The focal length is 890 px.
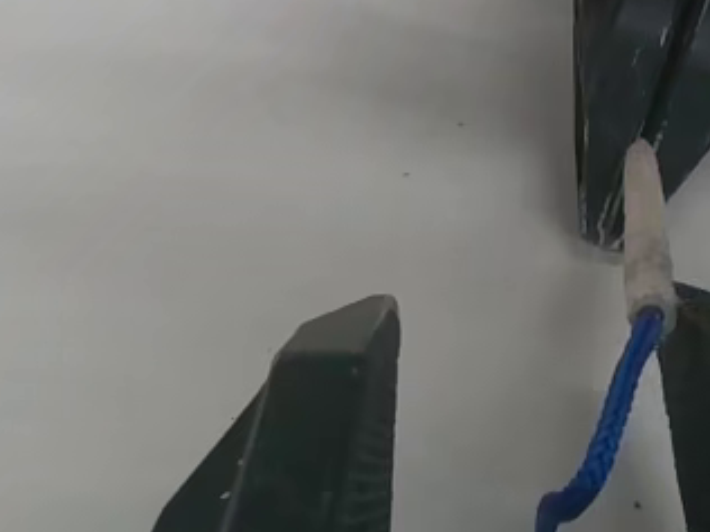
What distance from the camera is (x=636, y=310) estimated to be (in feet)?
0.295

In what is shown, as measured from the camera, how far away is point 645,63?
0.128 meters

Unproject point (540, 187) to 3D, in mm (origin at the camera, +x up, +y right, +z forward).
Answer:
(13, 31, 145)

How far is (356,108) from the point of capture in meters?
0.156

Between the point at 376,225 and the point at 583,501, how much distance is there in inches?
2.39

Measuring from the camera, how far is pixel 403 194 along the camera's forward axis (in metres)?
0.144

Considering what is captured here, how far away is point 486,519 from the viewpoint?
106 mm

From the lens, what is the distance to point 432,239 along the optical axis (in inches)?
5.46

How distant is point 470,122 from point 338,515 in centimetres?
10.3

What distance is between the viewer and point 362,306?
0.092m

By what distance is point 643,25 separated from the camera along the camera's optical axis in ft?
0.419

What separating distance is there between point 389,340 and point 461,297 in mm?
45

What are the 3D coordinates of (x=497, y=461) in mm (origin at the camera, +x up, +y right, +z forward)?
(-24, 18, 111)

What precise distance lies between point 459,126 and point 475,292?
3.6 centimetres

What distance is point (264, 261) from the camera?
13.4cm

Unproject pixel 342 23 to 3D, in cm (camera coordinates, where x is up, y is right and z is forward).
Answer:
(4.7, -0.2, 17.0)

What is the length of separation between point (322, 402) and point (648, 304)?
1.45 inches
